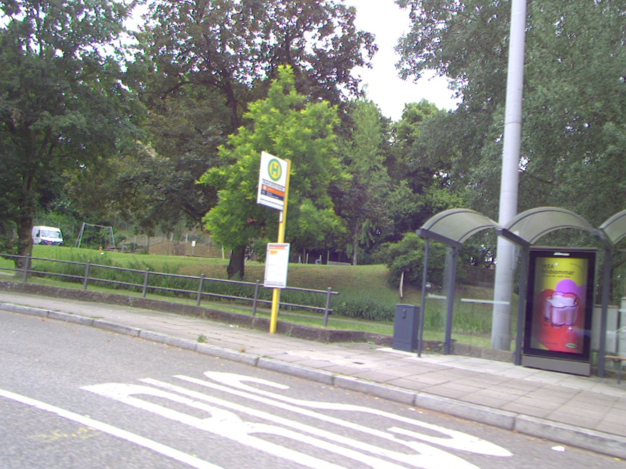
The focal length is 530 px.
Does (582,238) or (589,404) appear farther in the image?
(582,238)

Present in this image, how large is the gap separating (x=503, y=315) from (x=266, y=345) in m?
5.54

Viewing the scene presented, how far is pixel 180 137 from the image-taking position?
25.1 m

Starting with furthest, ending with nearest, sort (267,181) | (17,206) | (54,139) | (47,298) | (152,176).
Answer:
(152,176) > (54,139) > (17,206) > (47,298) > (267,181)

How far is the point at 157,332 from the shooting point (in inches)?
362

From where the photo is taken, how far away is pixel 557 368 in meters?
8.99

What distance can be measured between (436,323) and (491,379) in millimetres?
14301

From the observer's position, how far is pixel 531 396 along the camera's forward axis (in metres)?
6.50

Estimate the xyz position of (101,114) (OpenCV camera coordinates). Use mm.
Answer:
(-6281, -3426, 17214)

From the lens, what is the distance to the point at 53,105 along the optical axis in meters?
17.3

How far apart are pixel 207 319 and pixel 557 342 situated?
7452mm

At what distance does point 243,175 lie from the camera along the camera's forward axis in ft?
48.6

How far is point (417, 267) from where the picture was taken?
103ft

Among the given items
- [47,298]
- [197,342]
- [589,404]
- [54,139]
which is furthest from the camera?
[54,139]

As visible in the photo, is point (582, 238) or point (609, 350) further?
point (582, 238)

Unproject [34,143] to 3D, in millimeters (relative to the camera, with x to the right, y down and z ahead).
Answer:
(-8012, -2473, 16773)

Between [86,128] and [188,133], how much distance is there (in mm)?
9059

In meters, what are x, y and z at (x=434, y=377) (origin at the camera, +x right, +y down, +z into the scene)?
(1.74, 1.97, 7.33)

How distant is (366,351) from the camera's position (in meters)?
9.54

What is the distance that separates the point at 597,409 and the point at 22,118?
16446 millimetres

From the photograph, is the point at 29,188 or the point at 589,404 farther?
the point at 29,188

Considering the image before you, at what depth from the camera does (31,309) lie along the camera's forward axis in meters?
11.0

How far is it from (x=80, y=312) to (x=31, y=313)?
111 centimetres
